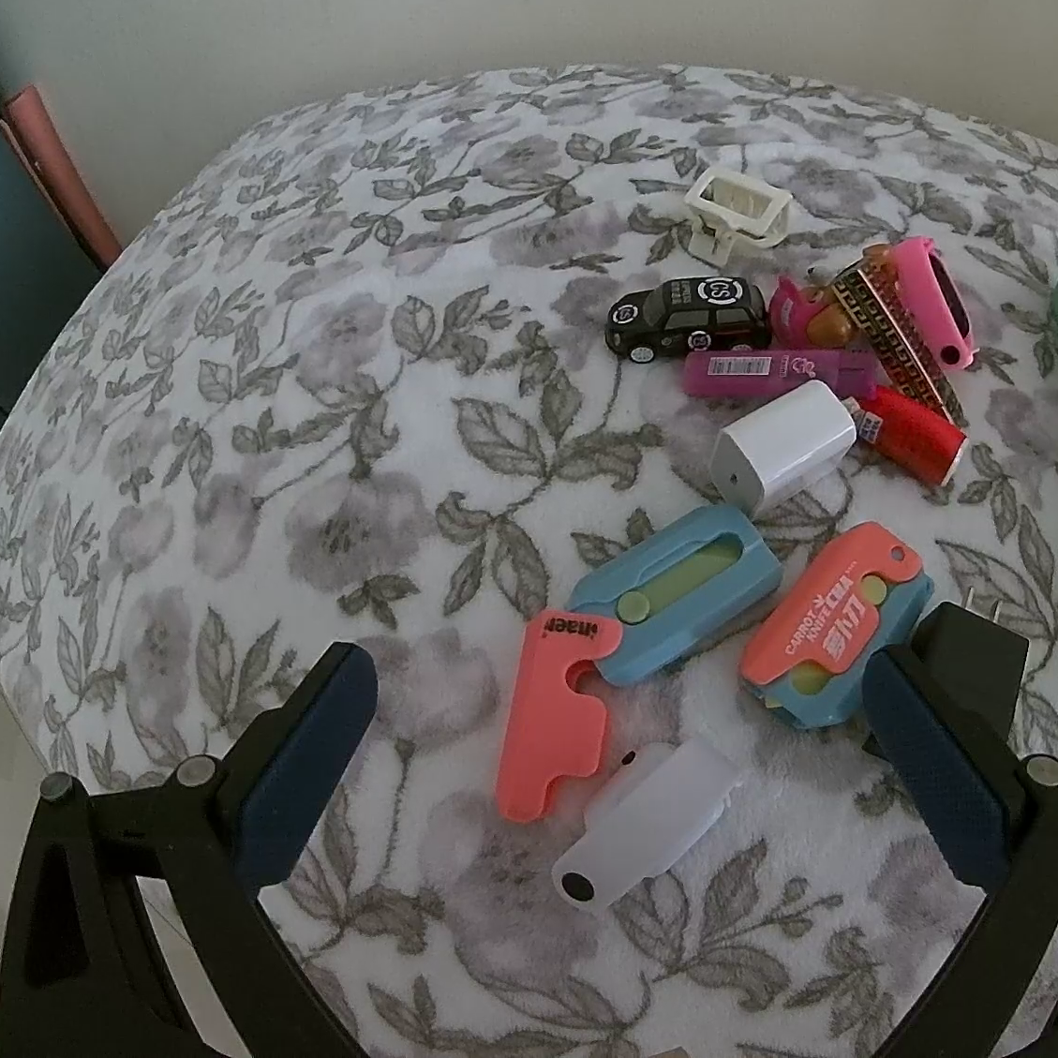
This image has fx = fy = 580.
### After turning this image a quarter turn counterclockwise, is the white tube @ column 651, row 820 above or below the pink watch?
below

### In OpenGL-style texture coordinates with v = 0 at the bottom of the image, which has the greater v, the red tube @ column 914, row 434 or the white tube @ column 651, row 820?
the red tube

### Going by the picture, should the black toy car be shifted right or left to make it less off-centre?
left

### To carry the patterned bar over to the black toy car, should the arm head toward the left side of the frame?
yes

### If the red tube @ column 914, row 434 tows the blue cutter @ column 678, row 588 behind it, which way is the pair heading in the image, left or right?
right

